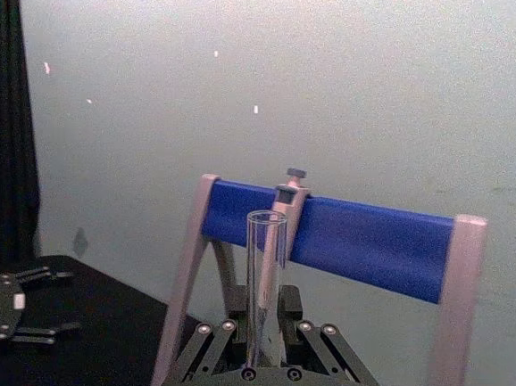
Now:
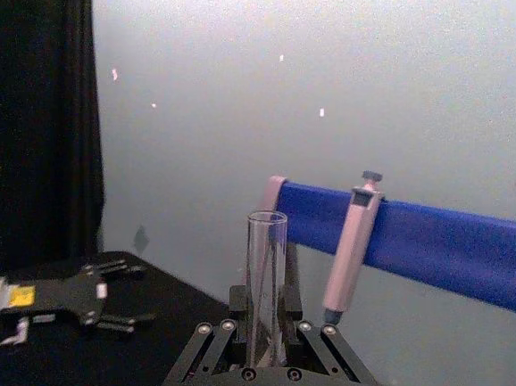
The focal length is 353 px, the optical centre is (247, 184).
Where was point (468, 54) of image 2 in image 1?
[387, 53]
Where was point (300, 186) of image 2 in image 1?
[230, 184]
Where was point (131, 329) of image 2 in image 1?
[52, 341]
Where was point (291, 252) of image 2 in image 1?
[226, 251]
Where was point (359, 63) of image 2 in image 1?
[289, 61]
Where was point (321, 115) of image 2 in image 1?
[255, 112]
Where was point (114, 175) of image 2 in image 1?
[50, 176]
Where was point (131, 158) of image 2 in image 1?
[67, 158]
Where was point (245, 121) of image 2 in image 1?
[181, 119]
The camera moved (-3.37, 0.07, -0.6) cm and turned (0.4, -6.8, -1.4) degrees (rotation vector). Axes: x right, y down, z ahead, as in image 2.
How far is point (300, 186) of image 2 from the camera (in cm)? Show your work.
In image 1: (230, 184)
Lens distortion: small
Without the rotation = (230, 184) rotated by (-0.4, 6.8, 1.4) degrees = (272, 187)
Parallax in x = 272 - 300 = -28 px
Pixels from centre = 272 - 247 = 25 px
Depth = (focal length * move right - pixels from centre * move ahead) / parallax = (353 * (-3.37) - 25 * (-0.6)) / (-28) = (-1189.61 - (-15)) / (-28) = -1174.61 / (-28) = 42.0 cm
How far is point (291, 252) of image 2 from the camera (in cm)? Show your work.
In image 1: (226, 251)
Lens distortion: small
Without the rotation = (226, 251) rotated by (-0.4, 6.8, 1.4) degrees = (266, 254)
Parallax in x = 266 - 291 = -25 px
Pixels from centre = 266 - 247 = 19 px
Depth = (focal length * move right - pixels from centre * move ahead) / parallax = (353 * (-3.37) - 19 * (-0.6)) / (-25) = (-1189.61 - (-11.4)) / (-25) = -1178.21 / (-25) = 47.1 cm
